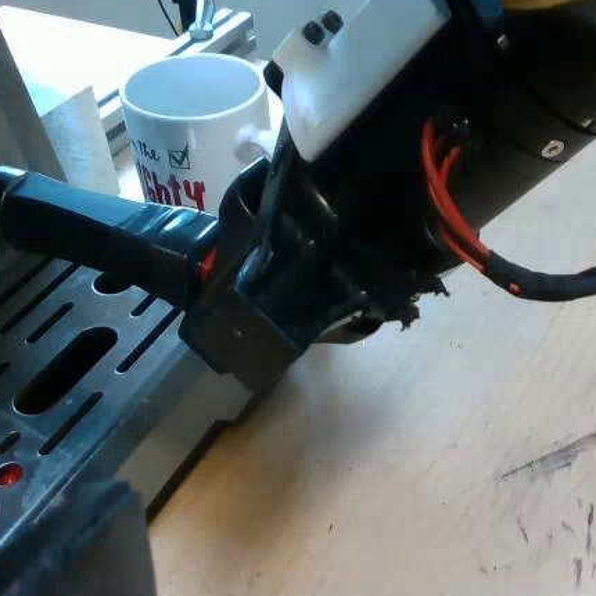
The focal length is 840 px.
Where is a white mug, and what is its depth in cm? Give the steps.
Location: (186, 150)
Opposite edges: (133, 150), (269, 117)
Size in the image = sqrt((269 - 133)^2 + (150 - 117)^2) = 140 px
Physical size ≈ 7.8 cm
Depth = focal length * physical size / size in the image = 840 * 7.8 / 140 = 46.8 cm
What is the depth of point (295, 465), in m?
0.397
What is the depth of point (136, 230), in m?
0.263
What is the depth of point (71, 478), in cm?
32.0
